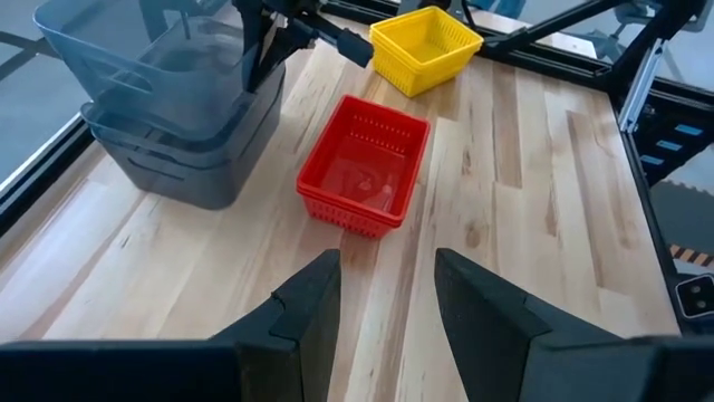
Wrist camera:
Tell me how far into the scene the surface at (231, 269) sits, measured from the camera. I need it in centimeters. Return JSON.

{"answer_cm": 36.3}

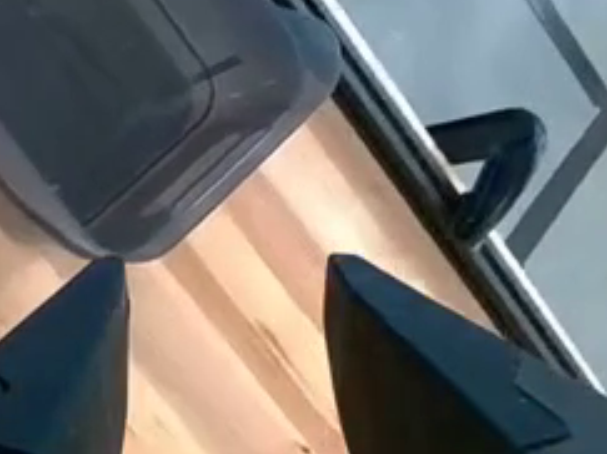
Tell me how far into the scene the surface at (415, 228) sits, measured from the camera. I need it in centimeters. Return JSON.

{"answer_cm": 50.3}

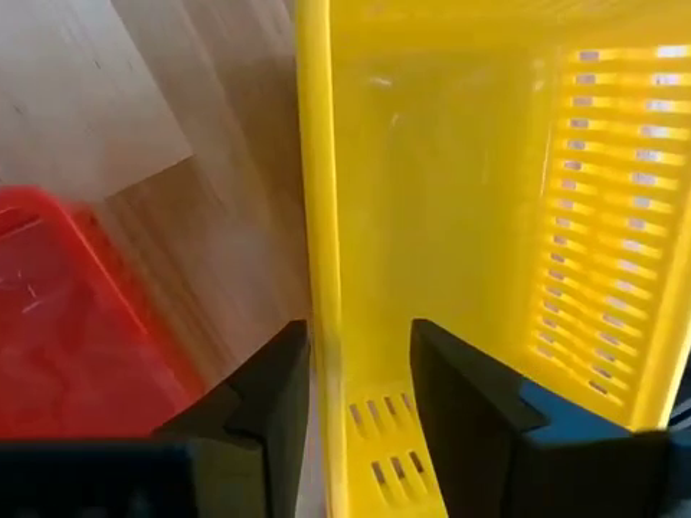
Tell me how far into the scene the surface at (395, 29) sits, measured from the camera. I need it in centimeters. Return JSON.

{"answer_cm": 14.5}

